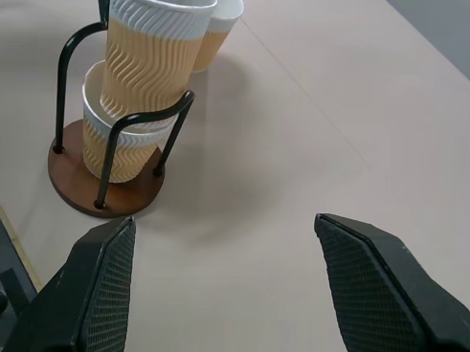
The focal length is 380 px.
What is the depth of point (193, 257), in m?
0.342
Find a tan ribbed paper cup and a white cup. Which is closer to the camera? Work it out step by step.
Tan ribbed paper cup: at (156, 26), depth ≈ 20.8 cm
White cup: at (137, 143), depth ≈ 28.1 cm
Depths: 20.8 < 28.1
Closer to the camera: tan ribbed paper cup
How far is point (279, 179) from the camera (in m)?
0.426
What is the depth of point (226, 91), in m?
0.470
